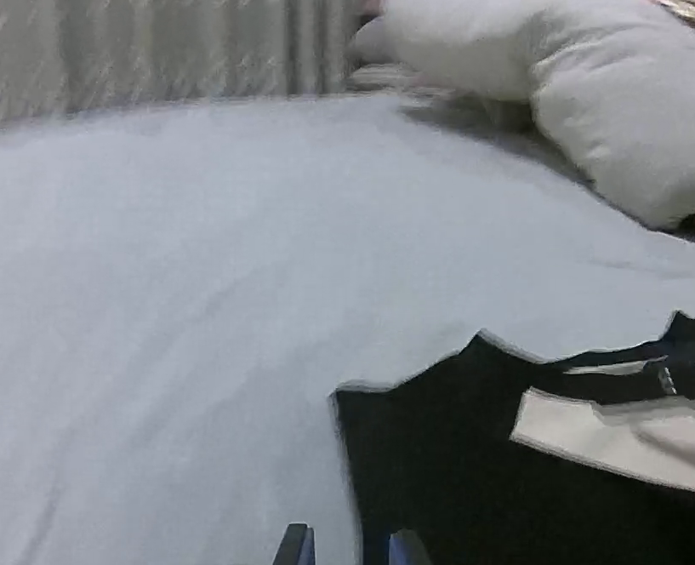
Question: Checking: how far is the grey bed sheet at (47, 356) from my camera right now? Answer in a sentence.
Answer: The distance from the camera to the grey bed sheet at (47, 356) is 35.4 cm.

Question: Find the real distance, not the image one, between the grey bed sheet at (47, 356) and the point at (328, 143). Answer in a sentence.
Answer: Taking depth into account, the grey bed sheet at (47, 356) and the point at (328, 143) are 62.0 cm apart.

Question: Checking: how far is the point at (359, 90) from my camera right now? Answer in a sentence.
Answer: The point at (359, 90) lies at roughly 227.9 cm from the camera.

Question: Is the point at (328, 143) at a shallower depth than the point at (663, 157)? Answer yes or no.
Answer: no

Question: how far is it the point at (513, 419) to the point at (275, 429)
Answer in a sentence.
Answer: The segment joining the point at (513, 419) and the point at (275, 429) has a length of 11.5 cm.

Question: how far apart the point at (211, 19) and the point at (248, 360)
Answer in a sentence.
Answer: Taking depth into account, the point at (211, 19) and the point at (248, 360) are 203.2 cm apart.

Question: Please tell me the depth of the point at (248, 360) as seen from the camera. Answer in a sentence.
Answer: The camera sees the point at (248, 360) at a depth of 35.1 cm.

Question: Tell me the distance between the point at (663, 157) and the point at (359, 90). Answer in a sentence.
Answer: The segment joining the point at (663, 157) and the point at (359, 90) has a length of 181.0 cm.

